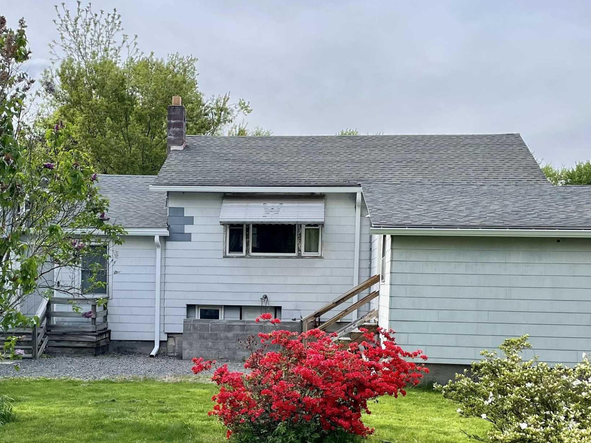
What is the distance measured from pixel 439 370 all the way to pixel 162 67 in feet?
80.6

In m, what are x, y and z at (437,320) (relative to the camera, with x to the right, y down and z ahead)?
(2.37, 1.68, 11.90)

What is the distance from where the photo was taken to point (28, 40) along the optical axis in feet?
24.9

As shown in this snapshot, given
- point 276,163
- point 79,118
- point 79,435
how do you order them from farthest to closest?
point 79,118 > point 276,163 > point 79,435

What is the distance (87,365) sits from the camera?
13.7 metres

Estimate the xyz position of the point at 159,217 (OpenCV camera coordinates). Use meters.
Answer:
(-3.21, -0.10, 16.05)

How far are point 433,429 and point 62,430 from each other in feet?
15.0

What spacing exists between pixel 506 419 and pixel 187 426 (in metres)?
3.53

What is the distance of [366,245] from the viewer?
15.6 metres

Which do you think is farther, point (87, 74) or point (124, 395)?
point (87, 74)

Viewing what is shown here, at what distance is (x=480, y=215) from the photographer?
12.1 metres

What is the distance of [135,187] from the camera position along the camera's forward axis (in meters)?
18.6

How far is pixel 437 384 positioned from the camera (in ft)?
26.6

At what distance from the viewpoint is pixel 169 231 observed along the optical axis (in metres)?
15.6

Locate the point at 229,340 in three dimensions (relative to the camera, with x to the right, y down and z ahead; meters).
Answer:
(-1.41, 2.56, 14.67)

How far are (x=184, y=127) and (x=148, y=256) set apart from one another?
4.88 meters

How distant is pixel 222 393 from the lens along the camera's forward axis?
7.28 m

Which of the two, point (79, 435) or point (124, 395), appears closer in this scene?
point (79, 435)

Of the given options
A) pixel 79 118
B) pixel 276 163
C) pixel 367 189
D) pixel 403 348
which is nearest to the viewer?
pixel 403 348

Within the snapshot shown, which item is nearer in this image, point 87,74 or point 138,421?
point 138,421

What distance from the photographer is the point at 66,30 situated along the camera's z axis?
112ft

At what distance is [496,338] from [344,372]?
18.3 ft

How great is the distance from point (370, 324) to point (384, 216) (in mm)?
2805
